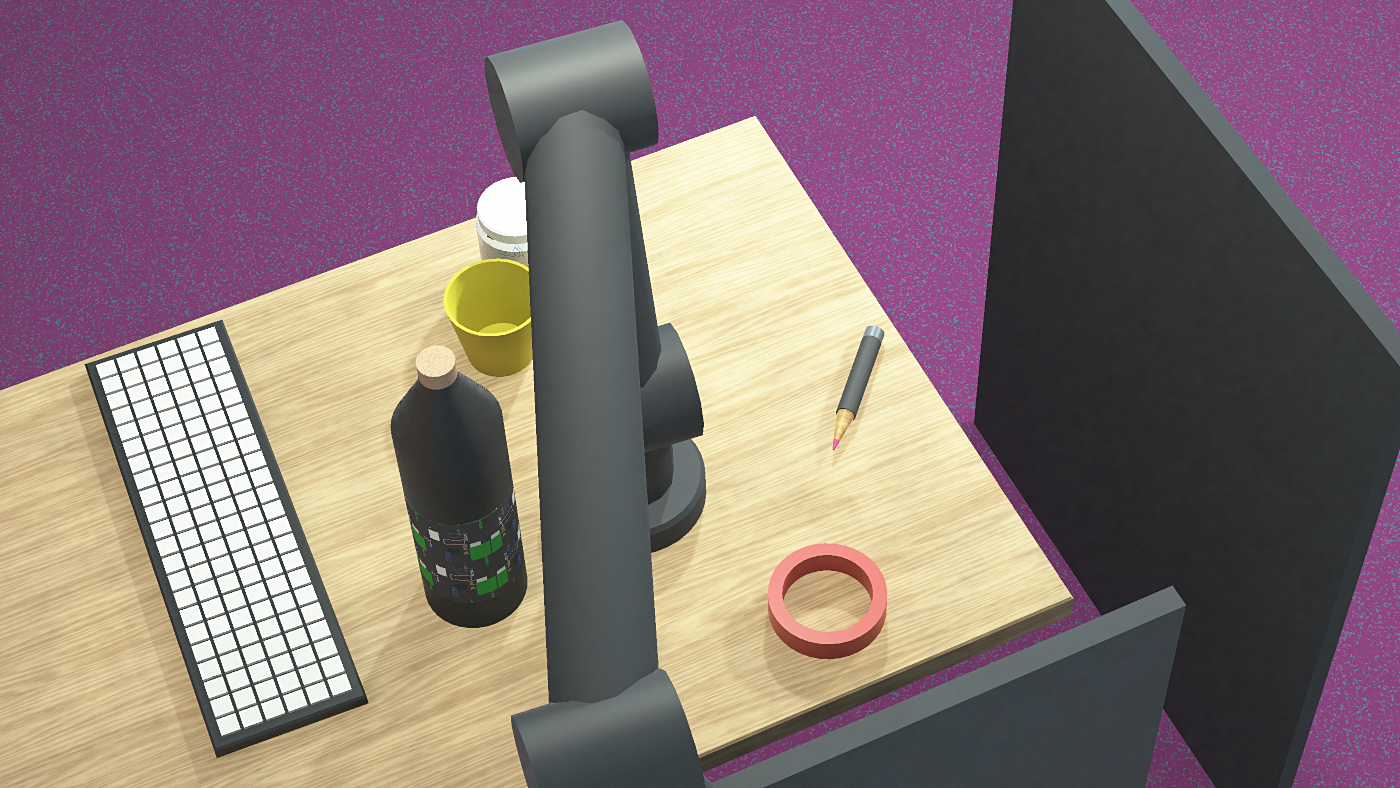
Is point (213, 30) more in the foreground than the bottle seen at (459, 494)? No.
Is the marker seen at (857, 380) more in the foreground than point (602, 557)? No.
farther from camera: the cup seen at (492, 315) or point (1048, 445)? Point (1048, 445).
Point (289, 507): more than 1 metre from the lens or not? Yes.
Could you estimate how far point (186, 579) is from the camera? 2.19 metres.
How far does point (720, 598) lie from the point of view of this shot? 2.18 metres.
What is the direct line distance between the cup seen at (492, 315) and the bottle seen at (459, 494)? 0.37 metres.
